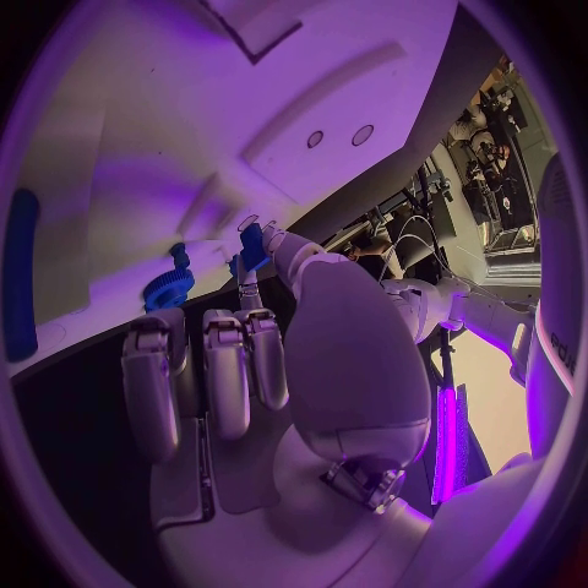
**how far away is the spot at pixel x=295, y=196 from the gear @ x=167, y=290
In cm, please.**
15.7

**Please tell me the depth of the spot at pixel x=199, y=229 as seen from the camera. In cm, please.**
11.0

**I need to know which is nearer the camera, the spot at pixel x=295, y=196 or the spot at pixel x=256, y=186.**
spot at pixel x=256, y=186

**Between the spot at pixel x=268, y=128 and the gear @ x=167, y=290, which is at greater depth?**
gear @ x=167, y=290

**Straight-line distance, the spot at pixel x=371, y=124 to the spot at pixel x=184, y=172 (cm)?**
13.6

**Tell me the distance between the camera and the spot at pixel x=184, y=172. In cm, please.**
6.9

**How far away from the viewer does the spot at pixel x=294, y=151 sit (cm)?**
9.3

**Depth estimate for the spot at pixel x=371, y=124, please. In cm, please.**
9.4

